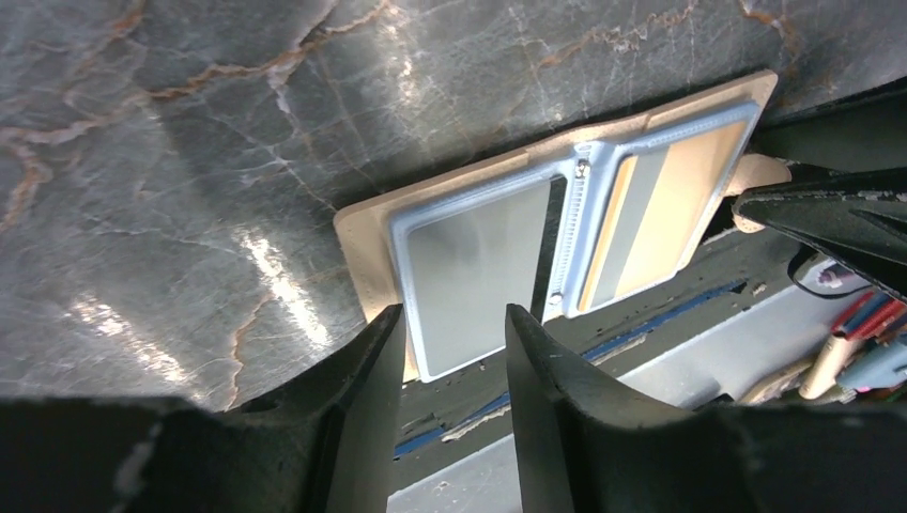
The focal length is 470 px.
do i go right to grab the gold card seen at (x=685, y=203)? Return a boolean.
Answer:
true
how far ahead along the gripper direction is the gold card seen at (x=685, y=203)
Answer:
roughly 2.1 in
